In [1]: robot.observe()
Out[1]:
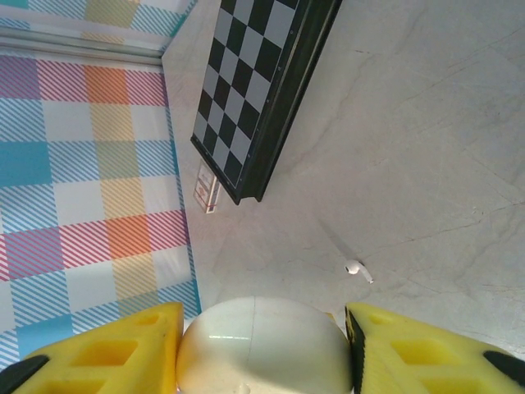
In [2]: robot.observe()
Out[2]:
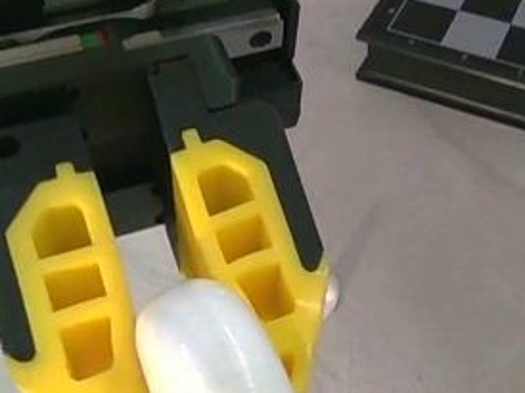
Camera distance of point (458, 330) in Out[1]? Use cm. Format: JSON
{"answer_cm": 28}

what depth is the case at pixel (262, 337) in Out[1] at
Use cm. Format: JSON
{"answer_cm": 8}

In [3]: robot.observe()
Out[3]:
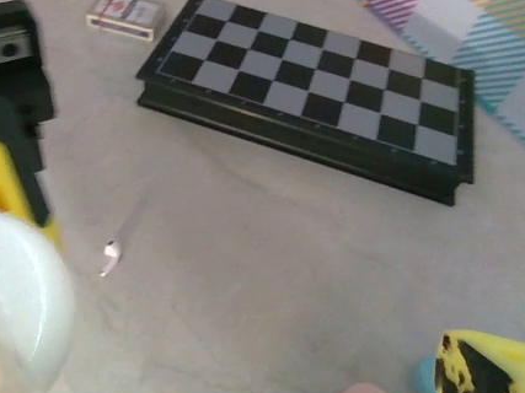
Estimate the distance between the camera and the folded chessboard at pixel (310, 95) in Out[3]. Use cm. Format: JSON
{"answer_cm": 52}

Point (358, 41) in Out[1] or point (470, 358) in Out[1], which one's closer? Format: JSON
{"answer": "point (470, 358) in Out[1]"}

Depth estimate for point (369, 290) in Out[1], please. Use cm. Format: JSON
{"answer_cm": 35}

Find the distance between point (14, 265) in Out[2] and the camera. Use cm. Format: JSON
{"answer_cm": 15}

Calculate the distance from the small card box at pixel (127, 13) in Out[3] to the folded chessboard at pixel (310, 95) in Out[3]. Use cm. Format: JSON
{"answer_cm": 26}

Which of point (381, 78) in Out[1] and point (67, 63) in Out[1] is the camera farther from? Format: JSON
{"answer": "point (67, 63) in Out[1]"}

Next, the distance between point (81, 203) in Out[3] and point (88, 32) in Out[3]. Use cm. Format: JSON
{"answer_cm": 26}

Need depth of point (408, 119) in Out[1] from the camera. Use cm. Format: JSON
{"answer_cm": 29}

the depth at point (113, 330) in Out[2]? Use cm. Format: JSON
{"answer_cm": 15}

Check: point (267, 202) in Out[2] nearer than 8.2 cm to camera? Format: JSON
{"answer": false}

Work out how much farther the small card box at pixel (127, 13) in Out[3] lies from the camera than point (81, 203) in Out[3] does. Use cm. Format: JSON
{"answer_cm": 15}

